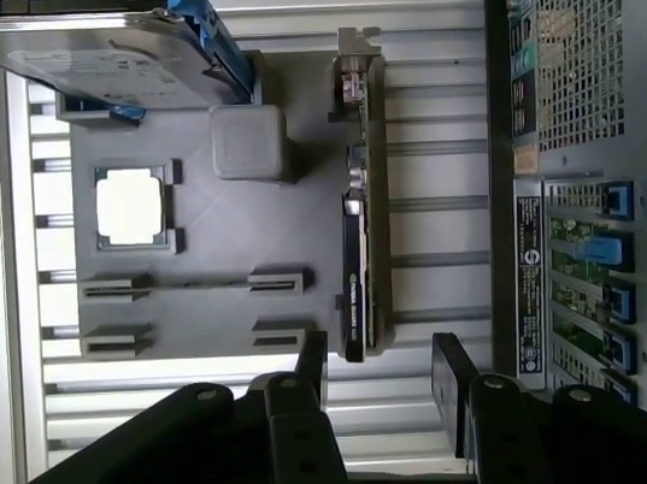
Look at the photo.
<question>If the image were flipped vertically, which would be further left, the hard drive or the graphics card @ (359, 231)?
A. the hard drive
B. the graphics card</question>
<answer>A</answer>
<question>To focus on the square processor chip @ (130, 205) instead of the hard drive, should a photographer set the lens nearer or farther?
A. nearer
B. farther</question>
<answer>B</answer>
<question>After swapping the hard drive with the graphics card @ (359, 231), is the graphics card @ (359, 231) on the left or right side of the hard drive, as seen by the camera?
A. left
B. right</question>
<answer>A</answer>
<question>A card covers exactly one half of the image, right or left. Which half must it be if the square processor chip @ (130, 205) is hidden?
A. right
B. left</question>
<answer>B</answer>
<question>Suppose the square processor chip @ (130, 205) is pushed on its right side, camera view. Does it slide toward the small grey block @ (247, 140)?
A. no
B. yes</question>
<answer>A</answer>
